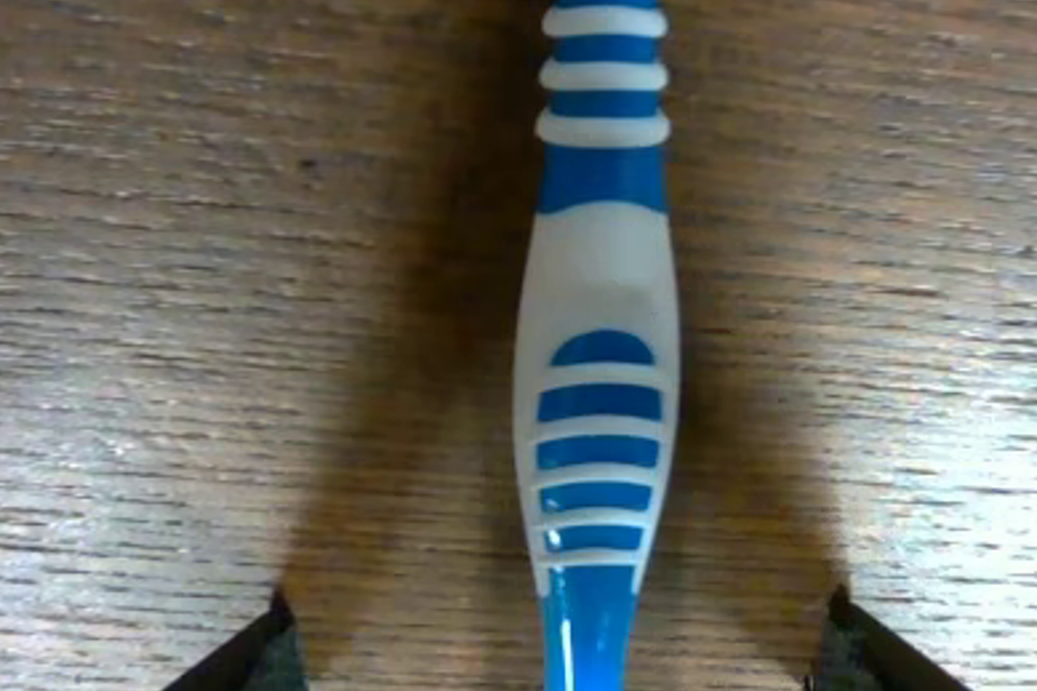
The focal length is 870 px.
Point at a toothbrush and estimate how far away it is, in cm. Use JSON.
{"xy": [598, 313], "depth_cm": 6.2}
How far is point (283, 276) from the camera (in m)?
0.07
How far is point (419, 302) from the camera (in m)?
0.08
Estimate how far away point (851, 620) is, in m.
0.09
